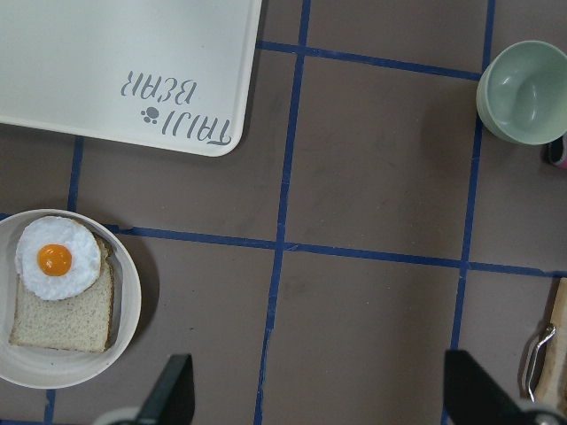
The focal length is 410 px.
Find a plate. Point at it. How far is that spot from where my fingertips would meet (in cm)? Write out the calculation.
Where the fingertips would meet: pixel (315, 360), depth ≈ 16.0 cm
Plate: pixel (34, 367), depth ≈ 46.6 cm
Ahead = object depth − fingertip depth = 46.6 − 16.0 = 30.6 cm
Right of the fingertips ≈ -29.8 cm
Down from the fingertips ≈ 11.9 cm
Distance = √(ahead² + right² + down²) = √(30.6² + (-29.8)² + 11.9²) = 44.3 cm
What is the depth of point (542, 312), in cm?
53.5
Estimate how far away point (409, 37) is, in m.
0.509
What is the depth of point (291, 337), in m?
0.505
